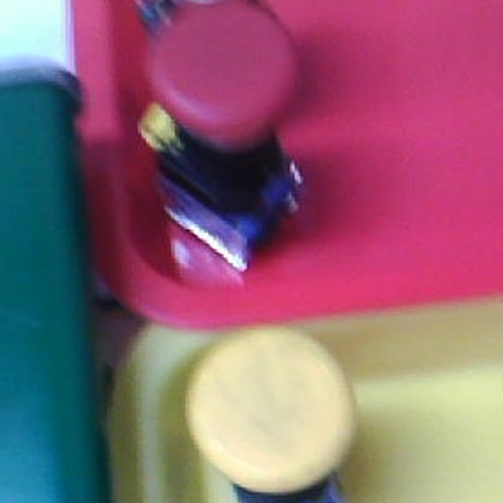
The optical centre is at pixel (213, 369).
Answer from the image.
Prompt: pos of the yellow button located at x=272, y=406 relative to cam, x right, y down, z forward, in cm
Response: (1.3, 0.8, 19.5)

